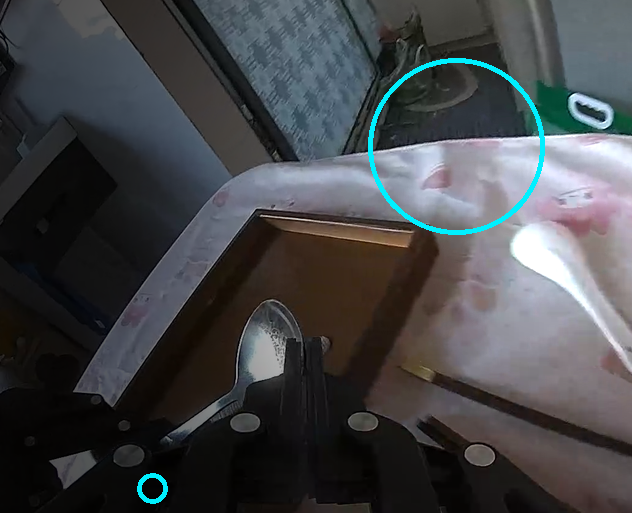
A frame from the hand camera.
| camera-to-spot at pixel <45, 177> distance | 74.1 centimeters |
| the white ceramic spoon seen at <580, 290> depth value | 17.8 centimeters |
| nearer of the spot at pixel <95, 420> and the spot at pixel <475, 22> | the spot at pixel <95, 420> |
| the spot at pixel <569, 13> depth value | 45.3 centimeters |
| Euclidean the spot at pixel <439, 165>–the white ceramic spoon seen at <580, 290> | 16.8 centimeters |
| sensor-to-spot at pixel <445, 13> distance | 156.4 centimeters |
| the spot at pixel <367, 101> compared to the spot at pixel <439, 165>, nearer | the spot at pixel <439, 165> |
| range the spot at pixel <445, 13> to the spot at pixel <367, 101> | 76.3 centimeters |
